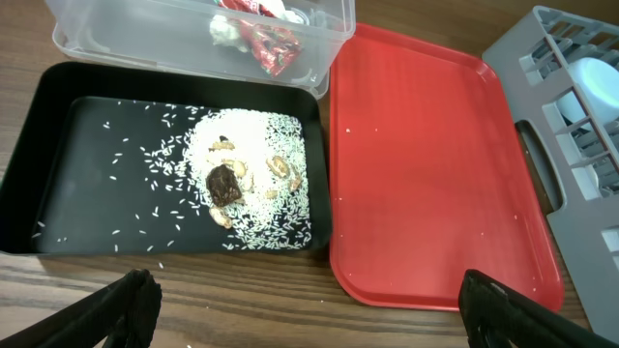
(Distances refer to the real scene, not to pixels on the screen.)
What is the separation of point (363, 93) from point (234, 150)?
204 mm

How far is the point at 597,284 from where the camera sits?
37.5cm

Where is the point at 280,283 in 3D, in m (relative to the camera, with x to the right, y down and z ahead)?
(-0.028, 0.105, 0.302)

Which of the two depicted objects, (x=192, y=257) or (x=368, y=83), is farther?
(x=368, y=83)

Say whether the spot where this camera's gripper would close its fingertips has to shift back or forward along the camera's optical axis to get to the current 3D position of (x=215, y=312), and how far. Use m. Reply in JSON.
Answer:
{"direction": "forward", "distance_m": 0.182}

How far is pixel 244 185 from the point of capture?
12.70 inches

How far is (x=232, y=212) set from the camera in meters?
0.315

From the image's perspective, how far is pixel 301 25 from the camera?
0.316m

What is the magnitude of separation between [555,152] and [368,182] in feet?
0.932

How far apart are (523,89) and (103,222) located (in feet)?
1.937

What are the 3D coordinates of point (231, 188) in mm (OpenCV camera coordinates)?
(-76, 12, 303)

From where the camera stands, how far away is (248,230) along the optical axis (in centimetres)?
31.2

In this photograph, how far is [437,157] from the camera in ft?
1.393

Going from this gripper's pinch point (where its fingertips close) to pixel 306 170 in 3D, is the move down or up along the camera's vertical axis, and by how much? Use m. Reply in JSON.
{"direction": "up", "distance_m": 0.039}

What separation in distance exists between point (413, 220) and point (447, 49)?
0.316 meters

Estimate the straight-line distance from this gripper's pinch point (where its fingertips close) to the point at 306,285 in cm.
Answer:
22.5

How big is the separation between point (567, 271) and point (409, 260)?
0.779ft

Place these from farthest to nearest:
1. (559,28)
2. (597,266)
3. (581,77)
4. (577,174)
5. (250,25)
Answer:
(559,28)
(581,77)
(577,174)
(597,266)
(250,25)

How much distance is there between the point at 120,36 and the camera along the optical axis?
32.5 cm

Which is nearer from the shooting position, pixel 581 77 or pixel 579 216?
pixel 579 216

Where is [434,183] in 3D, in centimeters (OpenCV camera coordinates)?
(16.1, 1.0, 40.3)

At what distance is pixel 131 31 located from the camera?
0.319 meters

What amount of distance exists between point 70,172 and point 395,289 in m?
0.339

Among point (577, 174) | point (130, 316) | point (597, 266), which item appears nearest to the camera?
point (130, 316)

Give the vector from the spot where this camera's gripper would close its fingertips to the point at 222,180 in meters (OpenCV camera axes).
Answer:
(-0.082, -0.029, 0.203)

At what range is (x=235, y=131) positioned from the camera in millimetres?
354

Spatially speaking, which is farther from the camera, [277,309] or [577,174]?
[577,174]
